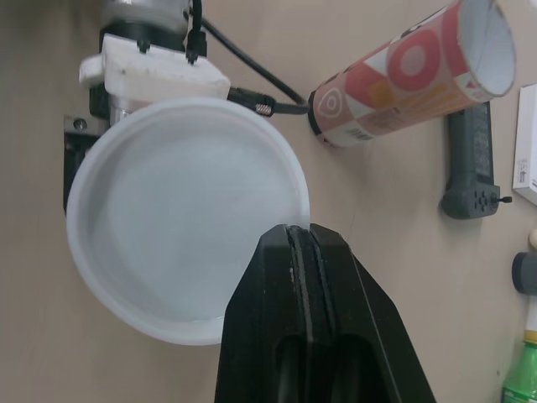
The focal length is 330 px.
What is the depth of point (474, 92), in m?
0.201
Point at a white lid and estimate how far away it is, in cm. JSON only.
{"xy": [180, 218], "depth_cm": 10.4}
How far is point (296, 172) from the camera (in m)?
0.103
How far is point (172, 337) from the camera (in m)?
0.096
